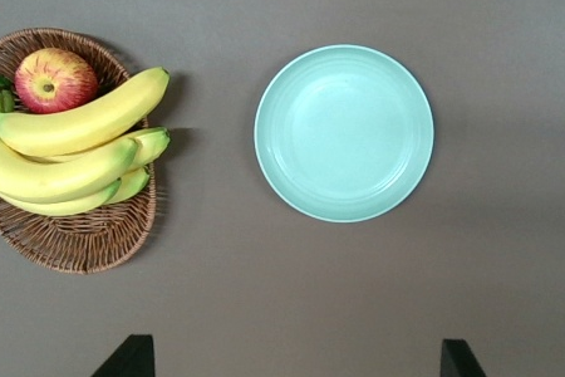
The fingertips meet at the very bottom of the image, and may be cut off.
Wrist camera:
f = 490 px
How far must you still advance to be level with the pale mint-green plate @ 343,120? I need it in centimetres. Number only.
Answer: 40.5
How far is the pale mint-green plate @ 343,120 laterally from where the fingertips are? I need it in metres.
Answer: 0.026 right
